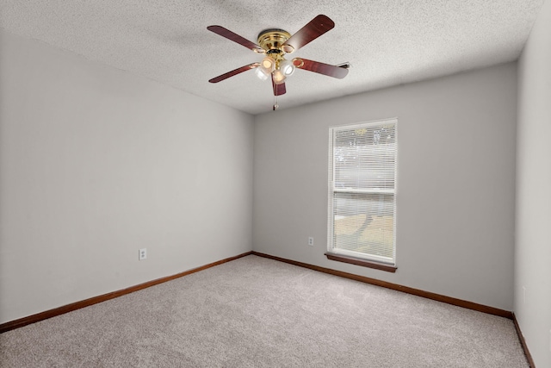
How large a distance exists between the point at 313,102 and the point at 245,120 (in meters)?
1.20

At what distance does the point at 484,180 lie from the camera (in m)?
2.68

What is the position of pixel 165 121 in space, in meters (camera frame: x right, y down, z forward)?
(-1.33, -0.76, 3.37)

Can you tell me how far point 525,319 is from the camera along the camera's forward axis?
2.07 meters

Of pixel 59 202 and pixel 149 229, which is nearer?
pixel 59 202

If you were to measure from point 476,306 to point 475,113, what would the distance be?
188 cm

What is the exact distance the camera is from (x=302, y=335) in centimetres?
221

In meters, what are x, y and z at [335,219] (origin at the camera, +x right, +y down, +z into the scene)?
(0.82, 0.48, 3.79)

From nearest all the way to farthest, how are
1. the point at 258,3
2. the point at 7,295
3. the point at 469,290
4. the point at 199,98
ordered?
the point at 258,3, the point at 7,295, the point at 469,290, the point at 199,98

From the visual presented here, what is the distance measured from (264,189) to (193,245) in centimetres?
142

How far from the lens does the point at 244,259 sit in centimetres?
432

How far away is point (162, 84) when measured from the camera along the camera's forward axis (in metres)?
3.31

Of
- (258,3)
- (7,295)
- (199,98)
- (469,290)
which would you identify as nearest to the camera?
(258,3)

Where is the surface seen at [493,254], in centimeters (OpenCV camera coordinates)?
(208, 67, 264)

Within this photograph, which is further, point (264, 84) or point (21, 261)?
point (264, 84)

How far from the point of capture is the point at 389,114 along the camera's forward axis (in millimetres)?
3273

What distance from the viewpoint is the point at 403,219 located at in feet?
10.4

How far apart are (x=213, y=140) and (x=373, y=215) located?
2.40 metres

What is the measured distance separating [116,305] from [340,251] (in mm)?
2645

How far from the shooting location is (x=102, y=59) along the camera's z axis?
269 cm

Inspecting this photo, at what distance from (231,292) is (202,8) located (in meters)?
2.65

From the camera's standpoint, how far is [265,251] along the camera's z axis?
14.7 ft
